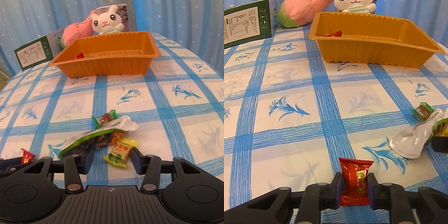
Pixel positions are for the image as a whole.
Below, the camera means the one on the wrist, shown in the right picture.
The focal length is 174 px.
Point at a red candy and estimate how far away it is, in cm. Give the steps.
Position in the image: (354, 182)
Endpoints: (351, 205), (356, 159)
Span in pixels = √((356 - 351)² + (205 - 159)²) = 46 px
Physical span ≈ 4.2 cm
Depth = focal length · physical span / span in pixels = 174 · 4.2 / 46 = 15.9 cm
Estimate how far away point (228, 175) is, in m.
0.156
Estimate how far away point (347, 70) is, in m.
0.309
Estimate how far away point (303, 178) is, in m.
0.169
